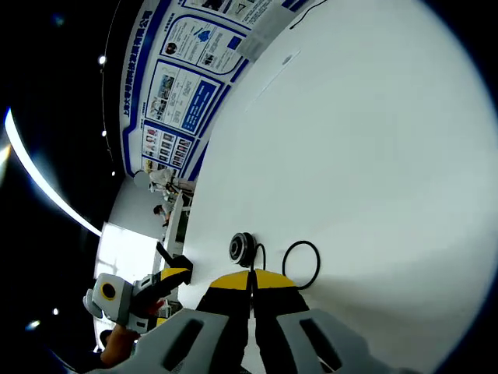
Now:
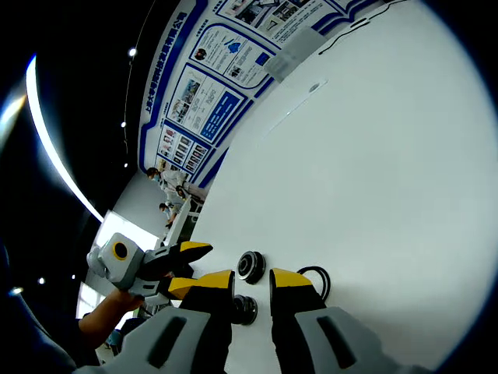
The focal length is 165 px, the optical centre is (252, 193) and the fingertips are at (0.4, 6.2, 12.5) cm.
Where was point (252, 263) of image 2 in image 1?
[242, 245]
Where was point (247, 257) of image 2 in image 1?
[236, 239]
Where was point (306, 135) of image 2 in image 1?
[282, 105]
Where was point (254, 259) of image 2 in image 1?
[244, 240]
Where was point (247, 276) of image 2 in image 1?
[239, 259]
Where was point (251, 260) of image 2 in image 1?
[241, 242]
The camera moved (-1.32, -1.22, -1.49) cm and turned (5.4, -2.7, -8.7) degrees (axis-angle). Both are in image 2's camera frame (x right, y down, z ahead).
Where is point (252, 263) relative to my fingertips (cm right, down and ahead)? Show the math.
In image 1: (242, 245)
Lens distortion: small
Without the rotation = (242, 245) rotated by (-5.4, 2.7, 8.7) degrees = (240, 261)
Parallax in x = 240 − 252 = -12 px
Pixels from centre = 240 − 252 = -12 px
Depth = (focal length × move right − pixels from centre × move ahead) ÷ parallax = (165 × (-1.32) − (-12) × (-1.49)) ÷ (-12) = (-217.8 − 17.88) ÷ (-12) = -235.68 ÷ (-12) = 19.6 cm
Right of the camera ≈ 0.0 cm
Down from the camera ≈ 9.0 cm
From the fingertips = (right, down, depth) − fingertips = (0.0, 9.0, 19.6) − (0.4, 6.2, 12.5) = (-0.4, 2.8, 7.1) cm
Between the fingers? no
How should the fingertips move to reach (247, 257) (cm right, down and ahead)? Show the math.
In image 1: (236, 239)
Lens distortion: small
Without the rotation = (236, 239) rotated by (-5.4, 2.7, 8.7) degrees = (235, 253)
Parallax in x = 235 − 247 = -12 px
Pixels from centre = 235 − 252 = -17 px
Depth = (focal length × move right − pixels from centre × move ahead) ÷ parallax = (165 × (-1.32) − (-17) × (-1.49)) ÷ (-12) = (-217.8 − 25.33) ÷ (-12) = -243.13 ÷ (-12) = 20.3 cm
Right of the camera ≈ -0.7 cm
Down from the camera ≈ 8.3 cm
From the fingertips = (right, down, depth) − fingertips = (-0.7, 8.3, 20.3) − (0.4, 6.2, 12.5) = (-1.1, 2.1, 7.8) cm
Between the fingers? no
